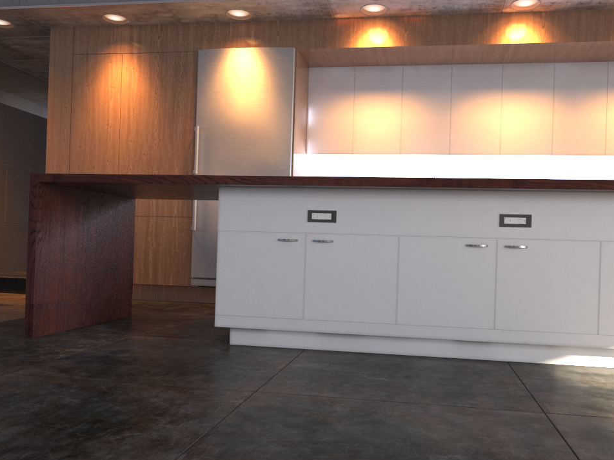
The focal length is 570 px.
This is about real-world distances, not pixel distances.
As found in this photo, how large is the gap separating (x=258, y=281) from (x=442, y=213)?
1.09 m

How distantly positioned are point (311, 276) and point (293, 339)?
386 mm

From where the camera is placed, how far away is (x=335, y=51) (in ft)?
17.9

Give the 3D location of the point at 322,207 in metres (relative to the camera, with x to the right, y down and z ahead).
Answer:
(0.09, -0.12, 3.18)

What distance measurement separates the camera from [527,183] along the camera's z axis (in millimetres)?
2848

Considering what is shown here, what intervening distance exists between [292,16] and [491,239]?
3323 millimetres

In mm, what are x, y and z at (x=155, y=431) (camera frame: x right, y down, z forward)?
(-468, 623, 1770)

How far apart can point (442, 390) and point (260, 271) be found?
51.0 inches

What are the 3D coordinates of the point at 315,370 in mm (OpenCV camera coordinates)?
(39, 663, 2673)

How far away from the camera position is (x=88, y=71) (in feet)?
19.2

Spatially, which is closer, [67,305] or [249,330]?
[249,330]

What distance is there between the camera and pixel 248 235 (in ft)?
10.7

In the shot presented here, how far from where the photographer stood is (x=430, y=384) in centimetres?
245

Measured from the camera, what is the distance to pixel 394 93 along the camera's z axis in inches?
227

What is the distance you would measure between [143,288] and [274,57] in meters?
2.58

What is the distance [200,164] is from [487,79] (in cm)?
293

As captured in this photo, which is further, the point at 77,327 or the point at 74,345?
the point at 77,327

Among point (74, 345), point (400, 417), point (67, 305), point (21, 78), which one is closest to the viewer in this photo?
point (400, 417)

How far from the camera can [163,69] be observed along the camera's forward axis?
5693mm

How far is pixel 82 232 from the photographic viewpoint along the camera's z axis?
12.6 ft

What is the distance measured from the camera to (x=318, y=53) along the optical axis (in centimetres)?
553

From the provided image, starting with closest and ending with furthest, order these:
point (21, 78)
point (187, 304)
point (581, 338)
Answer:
point (581, 338)
point (187, 304)
point (21, 78)

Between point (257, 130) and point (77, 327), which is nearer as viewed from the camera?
point (77, 327)
